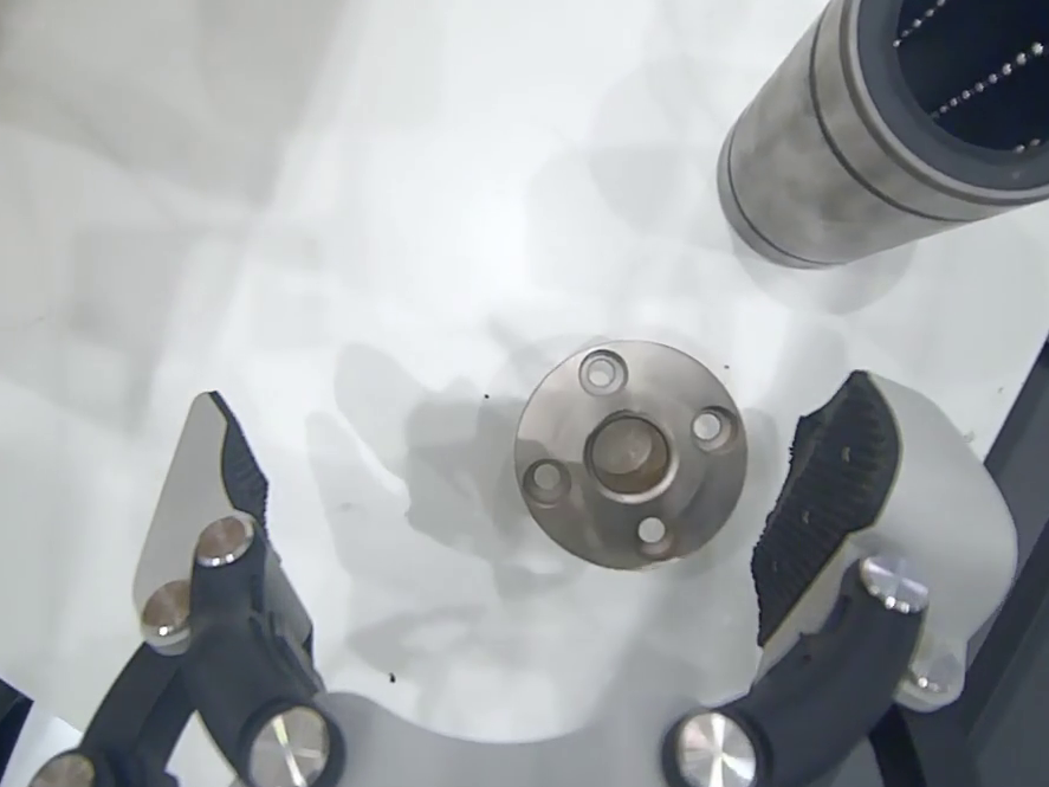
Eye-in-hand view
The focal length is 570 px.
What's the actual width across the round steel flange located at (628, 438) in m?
The estimated width of the round steel flange located at (628, 438) is 0.056 meters.
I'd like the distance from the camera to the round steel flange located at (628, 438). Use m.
Along the camera's viewing axis, the round steel flange located at (628, 438) is 0.136 meters out.
